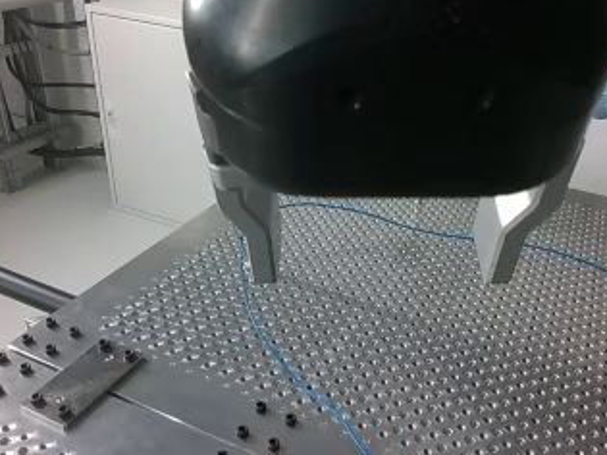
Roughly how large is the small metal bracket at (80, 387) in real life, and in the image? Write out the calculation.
True size ≈ 9.7 cm
Endpoints: (40, 419), (127, 350)
Size in pixels = √((127 − 40)² + (419 − 350)²) = 111 px
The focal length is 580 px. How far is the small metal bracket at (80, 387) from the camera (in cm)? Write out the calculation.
Depth = focal length × true size ÷ size in pixels = 580 × 9.7 ÷ 111 = 50.7 cm
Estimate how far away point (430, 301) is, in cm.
68.4
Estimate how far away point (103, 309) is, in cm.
62.2
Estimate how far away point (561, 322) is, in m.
0.670
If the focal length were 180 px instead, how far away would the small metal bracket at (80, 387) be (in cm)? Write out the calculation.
Depth = focal length × true size ÷ size in pixels = 180 × 9.7 ÷ 111 = 15.7 cm
